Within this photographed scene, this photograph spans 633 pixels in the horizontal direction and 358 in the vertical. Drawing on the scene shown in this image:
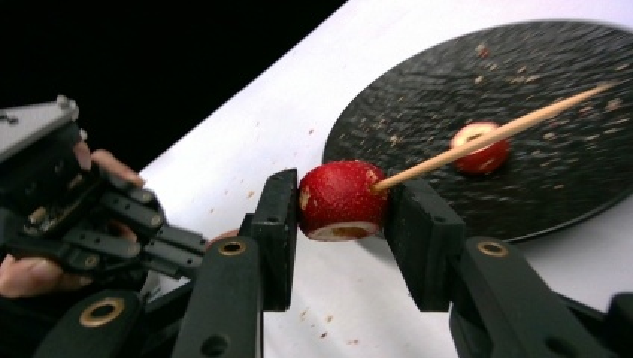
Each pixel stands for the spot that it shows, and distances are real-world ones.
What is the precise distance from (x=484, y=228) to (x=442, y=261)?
10.2 cm

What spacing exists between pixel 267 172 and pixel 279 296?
0.267 m

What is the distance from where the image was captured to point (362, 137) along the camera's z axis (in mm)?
267

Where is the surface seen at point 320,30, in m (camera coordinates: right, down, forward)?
(0.008, -0.262, 0.572)

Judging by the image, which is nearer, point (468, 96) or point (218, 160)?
point (468, 96)

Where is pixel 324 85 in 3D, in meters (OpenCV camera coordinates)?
(0.011, -0.116, 0.406)

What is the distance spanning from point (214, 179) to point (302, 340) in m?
0.247

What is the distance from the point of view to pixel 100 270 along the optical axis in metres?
0.184

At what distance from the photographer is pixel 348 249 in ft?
0.718

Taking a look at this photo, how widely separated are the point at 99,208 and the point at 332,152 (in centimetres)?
16.7

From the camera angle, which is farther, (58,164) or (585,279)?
(58,164)

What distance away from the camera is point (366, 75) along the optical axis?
36.9cm

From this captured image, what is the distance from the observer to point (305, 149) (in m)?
0.330

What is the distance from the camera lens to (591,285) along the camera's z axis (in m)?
0.140

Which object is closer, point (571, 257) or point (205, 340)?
point (205, 340)

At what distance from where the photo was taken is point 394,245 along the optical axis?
95 millimetres

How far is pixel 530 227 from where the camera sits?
5.80 inches

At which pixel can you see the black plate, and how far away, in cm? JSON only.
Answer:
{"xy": [568, 185], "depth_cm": 15.7}
